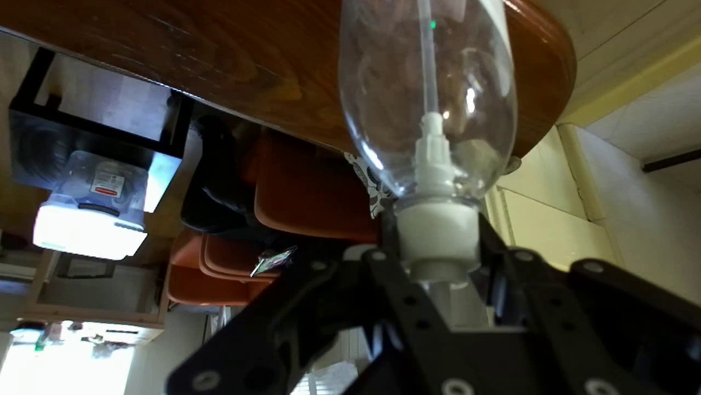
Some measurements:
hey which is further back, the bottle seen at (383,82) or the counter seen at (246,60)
The counter is the farther one.

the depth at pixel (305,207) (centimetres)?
It's about 171.3 centimetres away.

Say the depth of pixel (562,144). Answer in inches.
29.2 inches, roughly.

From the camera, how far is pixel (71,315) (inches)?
The camera is 112.2 inches from pixel (71,315).

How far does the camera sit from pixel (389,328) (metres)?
Pixel (389,328) sits about 0.092 metres away.

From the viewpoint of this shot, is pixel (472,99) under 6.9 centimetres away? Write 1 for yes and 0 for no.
0

